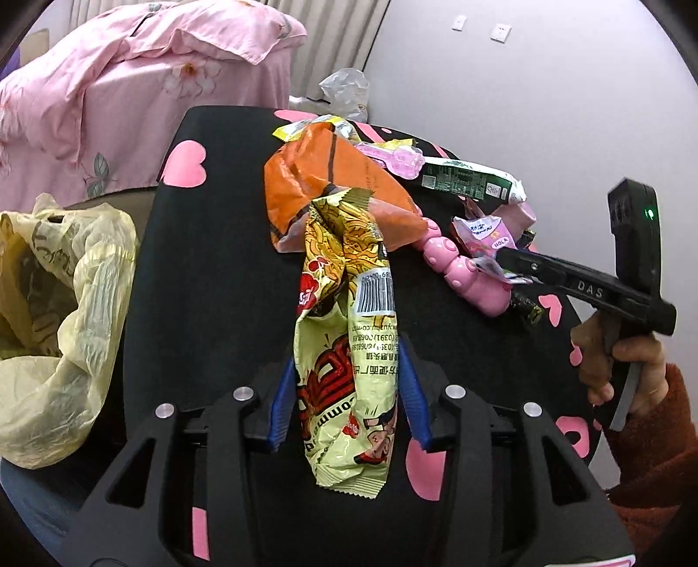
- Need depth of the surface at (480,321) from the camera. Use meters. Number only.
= 0.208
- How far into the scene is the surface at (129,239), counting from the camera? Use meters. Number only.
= 0.158
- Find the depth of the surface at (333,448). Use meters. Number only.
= 0.094
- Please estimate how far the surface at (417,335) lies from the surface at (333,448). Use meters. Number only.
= 0.103
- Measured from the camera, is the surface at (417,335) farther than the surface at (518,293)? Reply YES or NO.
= NO
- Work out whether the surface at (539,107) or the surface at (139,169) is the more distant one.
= surface at (539,107)
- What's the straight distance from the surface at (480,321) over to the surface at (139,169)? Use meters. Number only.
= 0.615
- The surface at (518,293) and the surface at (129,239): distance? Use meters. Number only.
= 0.353
